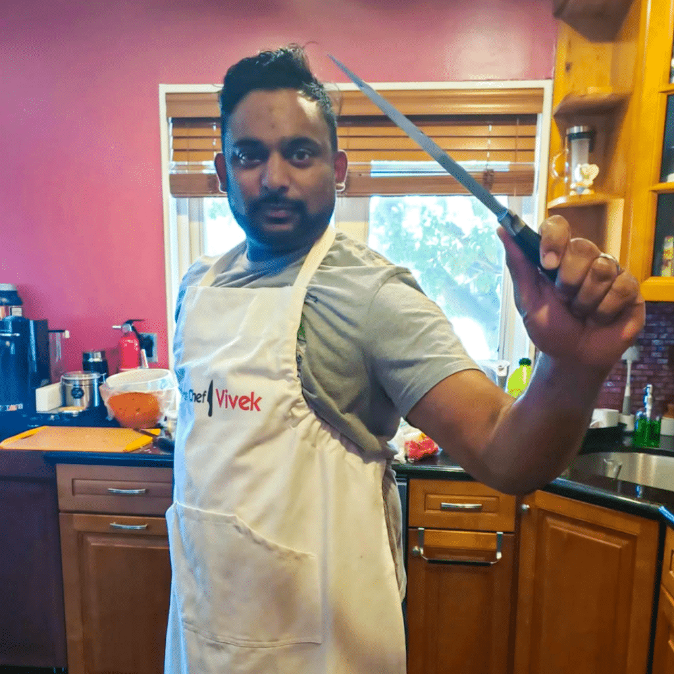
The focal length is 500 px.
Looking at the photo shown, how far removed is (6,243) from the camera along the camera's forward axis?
6.75 feet

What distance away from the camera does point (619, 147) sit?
160 cm

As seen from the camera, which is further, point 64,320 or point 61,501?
point 64,320

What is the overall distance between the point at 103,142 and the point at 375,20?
1.15 m

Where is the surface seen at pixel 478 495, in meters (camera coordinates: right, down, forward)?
(0.41, 0.46, 1.45)

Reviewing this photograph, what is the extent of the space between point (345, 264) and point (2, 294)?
1.78 m

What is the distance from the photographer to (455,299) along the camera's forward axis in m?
2.05

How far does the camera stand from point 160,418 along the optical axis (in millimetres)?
1765

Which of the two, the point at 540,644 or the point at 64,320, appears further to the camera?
the point at 64,320

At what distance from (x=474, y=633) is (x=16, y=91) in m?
2.56

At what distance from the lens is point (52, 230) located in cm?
204

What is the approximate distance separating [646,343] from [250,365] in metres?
1.62

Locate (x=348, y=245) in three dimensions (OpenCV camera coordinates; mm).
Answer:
(19, -151, 821)

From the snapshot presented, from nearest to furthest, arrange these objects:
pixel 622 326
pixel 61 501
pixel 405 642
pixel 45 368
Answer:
pixel 622 326
pixel 405 642
pixel 61 501
pixel 45 368

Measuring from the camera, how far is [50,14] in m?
1.93

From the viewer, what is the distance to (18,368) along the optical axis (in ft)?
5.85

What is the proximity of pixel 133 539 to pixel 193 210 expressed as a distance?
1.27m

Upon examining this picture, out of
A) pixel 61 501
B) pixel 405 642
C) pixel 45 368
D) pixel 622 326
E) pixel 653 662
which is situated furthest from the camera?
pixel 45 368

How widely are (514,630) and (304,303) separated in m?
1.31

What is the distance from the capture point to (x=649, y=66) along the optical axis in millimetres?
1450

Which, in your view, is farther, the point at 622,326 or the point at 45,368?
the point at 45,368

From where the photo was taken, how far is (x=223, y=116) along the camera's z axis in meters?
0.83

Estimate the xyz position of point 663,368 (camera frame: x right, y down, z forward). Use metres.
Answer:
(1.17, 0.11, 1.79)
